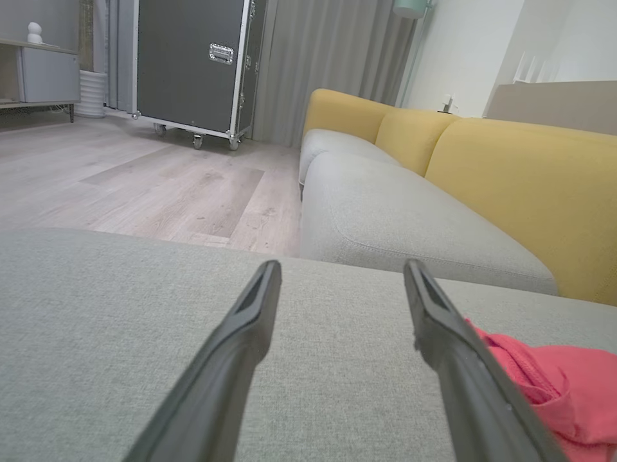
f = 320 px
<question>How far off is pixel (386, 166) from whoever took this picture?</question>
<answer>About 1428 millimetres.</answer>
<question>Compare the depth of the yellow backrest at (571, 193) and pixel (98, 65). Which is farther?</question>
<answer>Pixel (98, 65) is deeper.</answer>
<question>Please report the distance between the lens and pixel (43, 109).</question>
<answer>Approximately 2593 millimetres.</answer>
